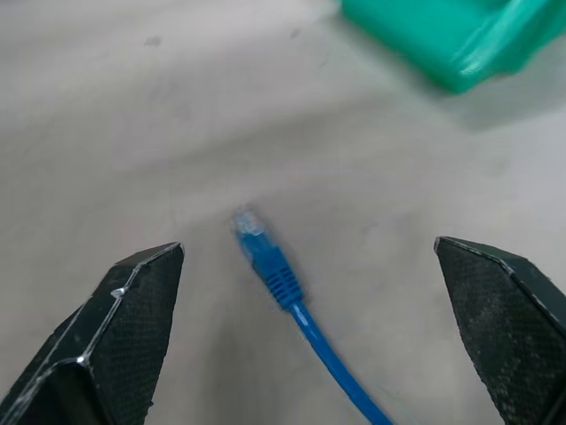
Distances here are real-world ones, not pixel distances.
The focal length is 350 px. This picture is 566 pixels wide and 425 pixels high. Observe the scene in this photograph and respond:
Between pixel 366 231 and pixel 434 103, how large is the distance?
0.087 metres

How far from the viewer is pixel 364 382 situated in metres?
0.104

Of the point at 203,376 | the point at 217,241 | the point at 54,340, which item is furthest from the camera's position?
the point at 217,241

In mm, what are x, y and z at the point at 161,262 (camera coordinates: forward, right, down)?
(84, -30, 12)

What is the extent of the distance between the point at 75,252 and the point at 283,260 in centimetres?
7.6

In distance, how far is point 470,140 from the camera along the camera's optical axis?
0.160 metres

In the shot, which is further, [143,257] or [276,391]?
[276,391]

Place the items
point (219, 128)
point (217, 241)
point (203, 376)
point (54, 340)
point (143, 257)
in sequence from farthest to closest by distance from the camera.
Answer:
point (219, 128) > point (217, 241) > point (203, 376) > point (143, 257) > point (54, 340)

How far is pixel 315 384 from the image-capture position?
0.104 metres

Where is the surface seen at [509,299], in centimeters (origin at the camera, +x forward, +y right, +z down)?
(7.0, 4.5, 1.7)

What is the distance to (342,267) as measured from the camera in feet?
0.411

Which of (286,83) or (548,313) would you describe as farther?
(286,83)

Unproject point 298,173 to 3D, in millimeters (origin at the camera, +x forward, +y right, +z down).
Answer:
(150, 6, -17)

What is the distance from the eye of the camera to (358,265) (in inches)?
4.93

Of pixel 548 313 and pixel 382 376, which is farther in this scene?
pixel 382 376

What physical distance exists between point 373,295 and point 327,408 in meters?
0.038

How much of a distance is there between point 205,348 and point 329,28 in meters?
0.197

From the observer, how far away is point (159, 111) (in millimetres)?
169

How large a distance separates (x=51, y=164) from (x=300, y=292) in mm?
121

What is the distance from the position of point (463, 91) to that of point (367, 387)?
13.7cm

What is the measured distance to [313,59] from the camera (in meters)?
0.196

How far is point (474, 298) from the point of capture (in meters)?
0.083

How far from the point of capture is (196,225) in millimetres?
135
